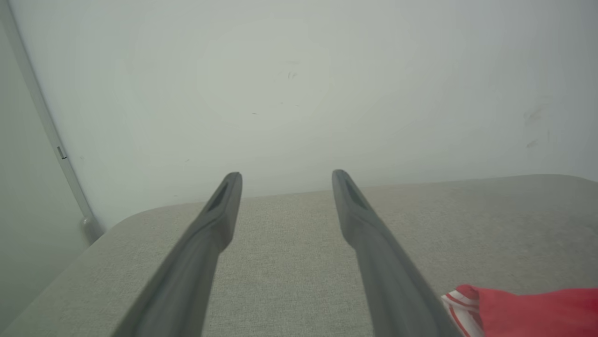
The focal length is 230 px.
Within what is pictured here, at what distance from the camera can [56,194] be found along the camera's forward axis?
59.7 centimetres

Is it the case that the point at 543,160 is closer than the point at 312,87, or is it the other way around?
the point at 312,87

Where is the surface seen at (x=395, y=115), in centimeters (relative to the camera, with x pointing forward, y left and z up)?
(64.8, -27.3, 12.5)

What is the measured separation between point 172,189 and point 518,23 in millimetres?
1091

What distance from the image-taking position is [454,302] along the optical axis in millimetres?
218

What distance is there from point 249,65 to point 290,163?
286mm

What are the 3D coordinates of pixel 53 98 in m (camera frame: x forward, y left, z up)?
(0.585, 0.663, 0.167)

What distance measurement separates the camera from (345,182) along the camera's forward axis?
0.095 metres

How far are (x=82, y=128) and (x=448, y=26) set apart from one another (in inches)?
40.38

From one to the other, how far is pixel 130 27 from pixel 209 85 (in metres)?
0.223

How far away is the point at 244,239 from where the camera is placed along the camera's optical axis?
364 mm

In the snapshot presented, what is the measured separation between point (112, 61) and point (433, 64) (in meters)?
0.836

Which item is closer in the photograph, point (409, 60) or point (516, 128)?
point (409, 60)

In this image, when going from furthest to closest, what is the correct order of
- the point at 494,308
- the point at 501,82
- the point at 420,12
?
the point at 501,82 → the point at 420,12 → the point at 494,308

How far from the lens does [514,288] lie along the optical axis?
0.248 metres

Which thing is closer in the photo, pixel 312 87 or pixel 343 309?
pixel 343 309

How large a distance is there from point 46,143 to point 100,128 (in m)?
0.138

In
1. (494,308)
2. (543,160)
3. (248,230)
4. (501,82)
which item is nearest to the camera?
(494,308)

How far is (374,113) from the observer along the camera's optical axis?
64.3 centimetres

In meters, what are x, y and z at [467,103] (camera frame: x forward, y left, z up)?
(0.650, -0.488, 0.162)

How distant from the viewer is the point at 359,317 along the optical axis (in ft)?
0.775

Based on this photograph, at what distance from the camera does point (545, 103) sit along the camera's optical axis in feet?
2.171

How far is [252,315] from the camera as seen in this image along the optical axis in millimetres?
245
